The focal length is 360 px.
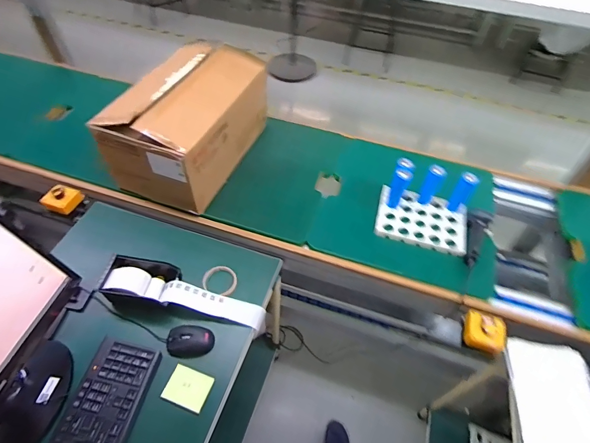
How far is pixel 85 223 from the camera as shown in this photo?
3.519ft

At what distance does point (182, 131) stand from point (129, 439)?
0.78 m

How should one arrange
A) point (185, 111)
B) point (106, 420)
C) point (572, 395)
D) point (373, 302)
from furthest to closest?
1. point (373, 302)
2. point (185, 111)
3. point (572, 395)
4. point (106, 420)

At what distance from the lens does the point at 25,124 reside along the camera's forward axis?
1.79m

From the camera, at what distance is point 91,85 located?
1.72 meters

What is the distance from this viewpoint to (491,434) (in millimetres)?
1222

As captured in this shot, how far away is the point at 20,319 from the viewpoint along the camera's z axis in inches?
28.54

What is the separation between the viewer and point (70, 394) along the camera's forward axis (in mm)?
777

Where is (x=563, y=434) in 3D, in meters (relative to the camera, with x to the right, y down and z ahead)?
(0.574, 0.455, 0.774)

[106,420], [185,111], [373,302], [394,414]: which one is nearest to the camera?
[106,420]

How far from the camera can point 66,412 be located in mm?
747

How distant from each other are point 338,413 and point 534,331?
78.2 centimetres

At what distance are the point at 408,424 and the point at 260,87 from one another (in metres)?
1.30

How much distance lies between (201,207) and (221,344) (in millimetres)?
399

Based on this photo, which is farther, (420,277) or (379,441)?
(379,441)

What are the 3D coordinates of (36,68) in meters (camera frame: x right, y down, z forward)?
(-1.164, -0.686, 1.626)

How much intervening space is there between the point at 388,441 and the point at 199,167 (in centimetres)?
117.3

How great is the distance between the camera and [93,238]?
1074mm

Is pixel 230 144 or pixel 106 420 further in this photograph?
pixel 230 144

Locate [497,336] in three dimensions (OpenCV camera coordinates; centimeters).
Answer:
(47.7, 27.0, 85.4)

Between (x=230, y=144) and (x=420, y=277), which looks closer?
(x=420, y=277)

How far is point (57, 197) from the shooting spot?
1092 mm

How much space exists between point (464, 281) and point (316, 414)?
0.84m
